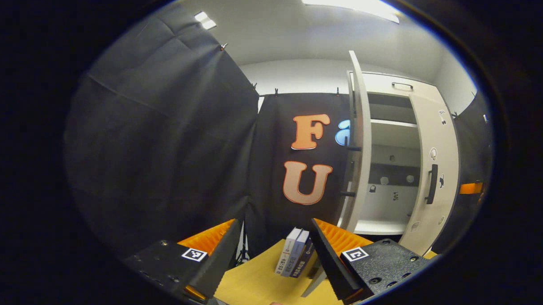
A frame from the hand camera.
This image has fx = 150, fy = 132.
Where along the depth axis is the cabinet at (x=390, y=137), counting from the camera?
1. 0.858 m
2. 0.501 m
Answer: 2
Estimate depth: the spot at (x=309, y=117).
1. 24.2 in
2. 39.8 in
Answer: 2
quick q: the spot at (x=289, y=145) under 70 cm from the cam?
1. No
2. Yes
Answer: 1
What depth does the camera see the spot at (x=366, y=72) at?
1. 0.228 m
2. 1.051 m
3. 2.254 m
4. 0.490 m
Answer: 4
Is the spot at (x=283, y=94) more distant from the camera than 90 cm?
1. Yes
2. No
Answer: 1
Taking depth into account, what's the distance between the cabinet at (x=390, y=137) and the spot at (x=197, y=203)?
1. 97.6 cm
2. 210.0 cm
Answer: 1
